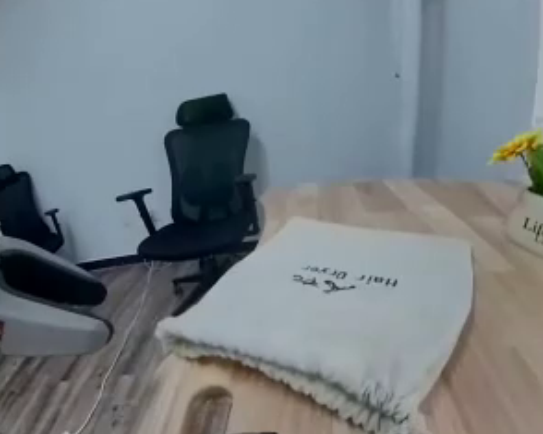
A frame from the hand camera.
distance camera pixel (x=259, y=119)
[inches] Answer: 69.8in
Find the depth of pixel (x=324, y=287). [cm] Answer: 25.2cm
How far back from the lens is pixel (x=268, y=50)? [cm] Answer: 163.3cm
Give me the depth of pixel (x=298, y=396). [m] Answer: 0.156m
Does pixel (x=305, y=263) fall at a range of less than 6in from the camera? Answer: no
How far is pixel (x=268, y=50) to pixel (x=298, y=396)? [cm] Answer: 183.6cm
